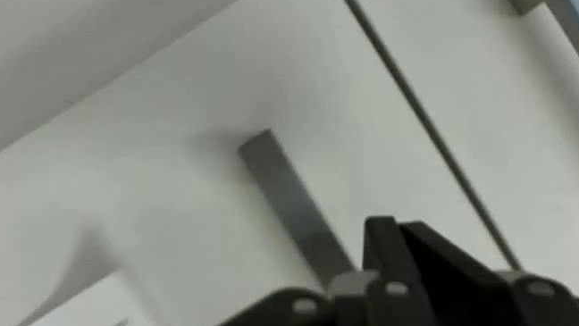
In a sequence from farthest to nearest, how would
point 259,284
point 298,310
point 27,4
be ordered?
point 27,4, point 259,284, point 298,310

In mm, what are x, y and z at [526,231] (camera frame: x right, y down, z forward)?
(91, 26, 251)

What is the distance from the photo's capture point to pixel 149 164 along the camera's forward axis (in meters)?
0.254

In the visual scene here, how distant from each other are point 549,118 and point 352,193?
82 millimetres

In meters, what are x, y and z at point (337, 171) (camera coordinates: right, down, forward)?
(0.018, 0.004, 0.252)

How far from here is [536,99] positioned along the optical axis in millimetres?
255

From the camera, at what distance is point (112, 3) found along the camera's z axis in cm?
52.8

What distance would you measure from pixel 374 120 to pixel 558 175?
7.3 cm

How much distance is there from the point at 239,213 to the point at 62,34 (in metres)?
0.345

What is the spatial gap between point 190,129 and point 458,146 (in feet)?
0.339

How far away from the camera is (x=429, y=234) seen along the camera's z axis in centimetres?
15.4

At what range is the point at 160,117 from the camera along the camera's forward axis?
0.835 feet

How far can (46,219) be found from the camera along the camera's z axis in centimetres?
25.3

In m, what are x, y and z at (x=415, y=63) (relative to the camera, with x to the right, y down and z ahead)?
(0.049, -0.038, 0.255)

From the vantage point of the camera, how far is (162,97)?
0.255 meters

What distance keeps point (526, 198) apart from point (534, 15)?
71 millimetres

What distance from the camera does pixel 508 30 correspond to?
0.257 m

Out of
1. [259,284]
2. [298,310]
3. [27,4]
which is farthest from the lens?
[27,4]

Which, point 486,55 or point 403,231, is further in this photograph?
point 486,55

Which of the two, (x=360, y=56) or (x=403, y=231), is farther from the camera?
(x=360, y=56)

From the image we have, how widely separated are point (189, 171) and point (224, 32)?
0.182 feet

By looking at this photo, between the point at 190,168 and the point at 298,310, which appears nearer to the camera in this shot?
the point at 298,310

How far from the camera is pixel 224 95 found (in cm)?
25.5
